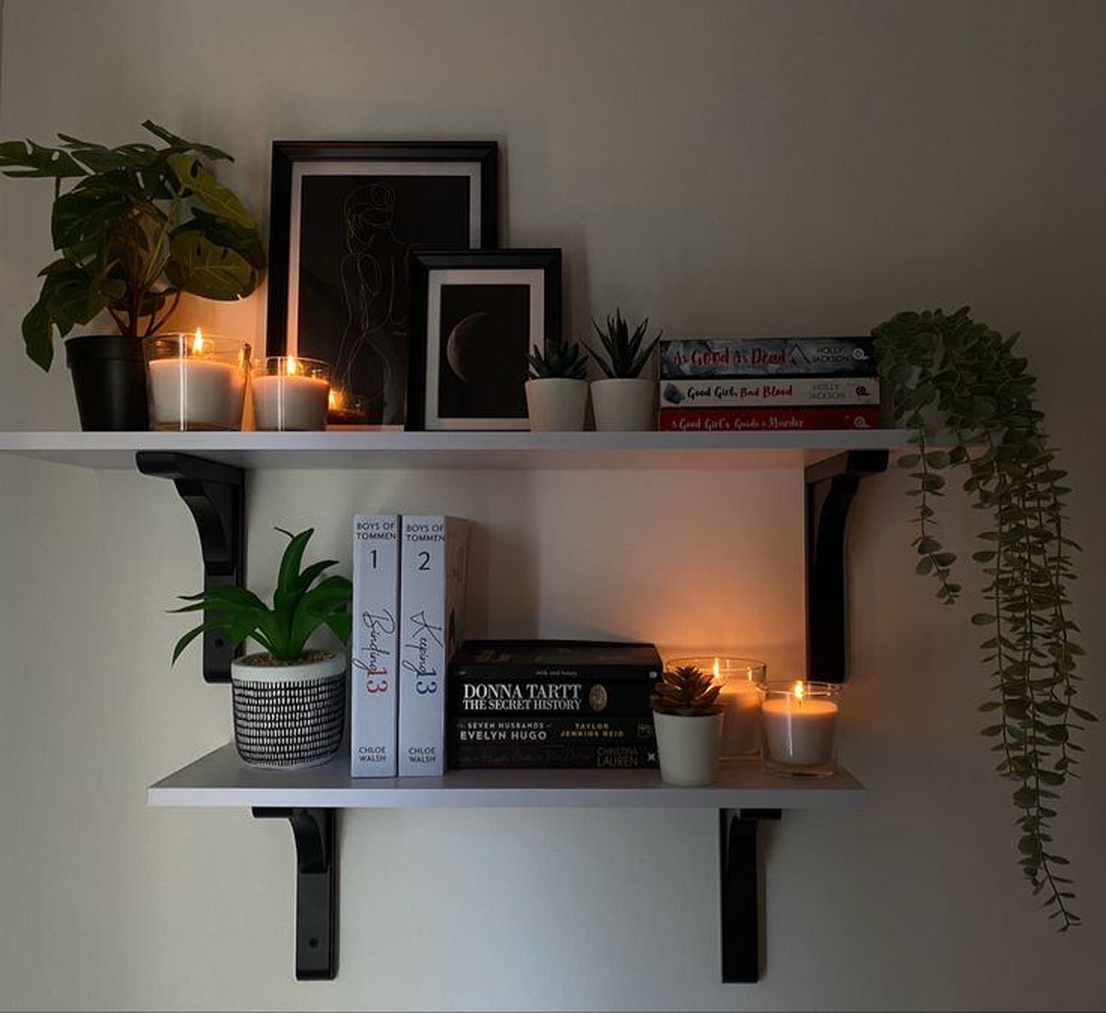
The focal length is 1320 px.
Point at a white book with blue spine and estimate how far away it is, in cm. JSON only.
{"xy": [427, 635], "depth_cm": 118.2}
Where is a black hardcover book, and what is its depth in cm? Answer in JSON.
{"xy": [555, 660], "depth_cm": 121.1}
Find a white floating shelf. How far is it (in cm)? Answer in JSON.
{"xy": [486, 785], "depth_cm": 115.8}
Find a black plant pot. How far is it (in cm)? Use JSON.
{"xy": [108, 382], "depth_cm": 118.5}
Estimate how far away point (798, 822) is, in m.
1.315
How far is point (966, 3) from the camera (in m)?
1.335
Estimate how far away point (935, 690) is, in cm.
131.6
